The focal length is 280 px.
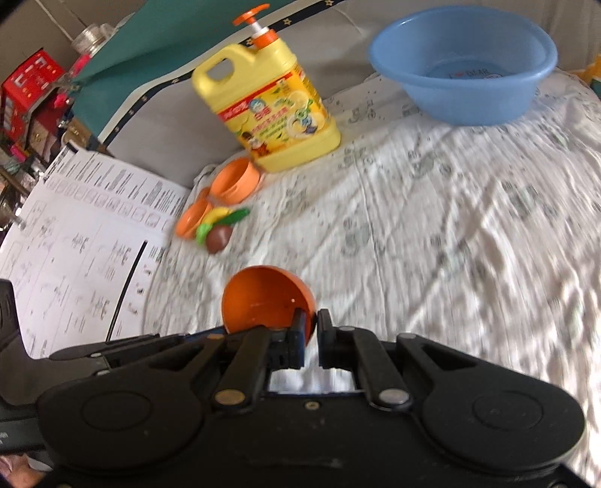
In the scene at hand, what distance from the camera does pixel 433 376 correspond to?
2.43 inches

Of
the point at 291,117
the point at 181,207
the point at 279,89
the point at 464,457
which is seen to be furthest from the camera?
the point at 181,207

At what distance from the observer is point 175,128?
57.7 centimetres

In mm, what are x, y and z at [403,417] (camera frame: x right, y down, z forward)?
(20, 36, 49)

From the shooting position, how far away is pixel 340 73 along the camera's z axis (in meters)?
0.441

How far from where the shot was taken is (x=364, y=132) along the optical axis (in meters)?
0.401

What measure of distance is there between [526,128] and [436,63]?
0.727ft

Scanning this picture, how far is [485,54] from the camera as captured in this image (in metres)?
0.320

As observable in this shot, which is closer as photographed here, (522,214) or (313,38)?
(522,214)

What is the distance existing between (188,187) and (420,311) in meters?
0.712

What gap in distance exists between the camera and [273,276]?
0.168m

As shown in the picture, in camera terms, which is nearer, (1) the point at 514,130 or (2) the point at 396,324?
(2) the point at 396,324

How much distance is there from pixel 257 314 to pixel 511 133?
1.152ft

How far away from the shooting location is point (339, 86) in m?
0.459

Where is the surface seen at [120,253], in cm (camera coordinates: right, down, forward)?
(-44.4, 1.3, 53.7)

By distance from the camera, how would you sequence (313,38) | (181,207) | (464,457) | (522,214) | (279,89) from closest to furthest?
1. (464,457)
2. (522,214)
3. (279,89)
4. (313,38)
5. (181,207)

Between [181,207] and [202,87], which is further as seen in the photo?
[181,207]

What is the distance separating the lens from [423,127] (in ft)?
1.124

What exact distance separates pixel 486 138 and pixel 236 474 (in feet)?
1.248

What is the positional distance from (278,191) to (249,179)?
7.1 cm

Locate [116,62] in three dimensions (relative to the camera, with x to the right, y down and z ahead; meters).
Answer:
(-0.480, -0.458, 0.443)

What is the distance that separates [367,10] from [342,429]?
0.549 metres

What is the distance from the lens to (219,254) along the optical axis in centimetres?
43.2
